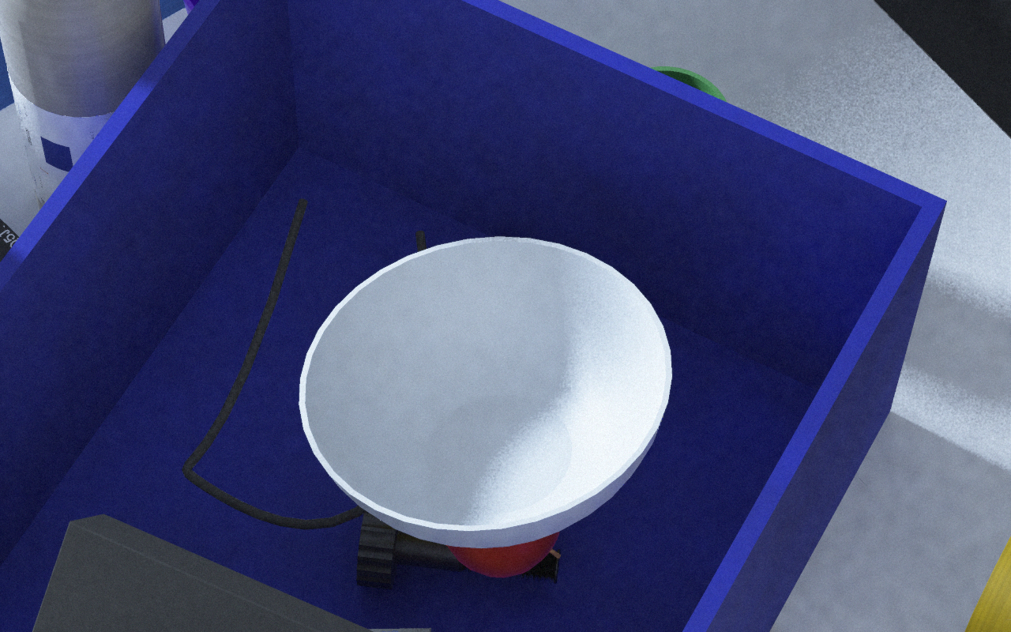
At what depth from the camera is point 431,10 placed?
1.542 meters

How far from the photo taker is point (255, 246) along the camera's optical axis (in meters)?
1.694

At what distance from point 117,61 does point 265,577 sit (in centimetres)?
29.6

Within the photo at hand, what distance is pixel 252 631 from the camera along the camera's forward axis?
51.56 inches

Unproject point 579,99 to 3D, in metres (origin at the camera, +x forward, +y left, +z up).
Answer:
(1.537, -0.040, 0.117)

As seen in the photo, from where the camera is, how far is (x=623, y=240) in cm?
162.8

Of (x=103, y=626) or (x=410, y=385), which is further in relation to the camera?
(x=410, y=385)

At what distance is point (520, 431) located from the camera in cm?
147.0

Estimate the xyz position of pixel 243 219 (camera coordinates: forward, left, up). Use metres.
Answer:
(1.697, 0.156, 0.058)

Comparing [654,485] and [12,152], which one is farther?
[12,152]

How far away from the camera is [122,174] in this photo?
1.499 m

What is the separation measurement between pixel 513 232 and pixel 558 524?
34.7 centimetres

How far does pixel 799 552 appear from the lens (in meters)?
1.540

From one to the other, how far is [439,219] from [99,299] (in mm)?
247

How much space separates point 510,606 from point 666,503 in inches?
4.29

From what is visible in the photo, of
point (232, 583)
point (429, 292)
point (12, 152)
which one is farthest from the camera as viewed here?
point (12, 152)

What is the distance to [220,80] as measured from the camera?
1568 millimetres
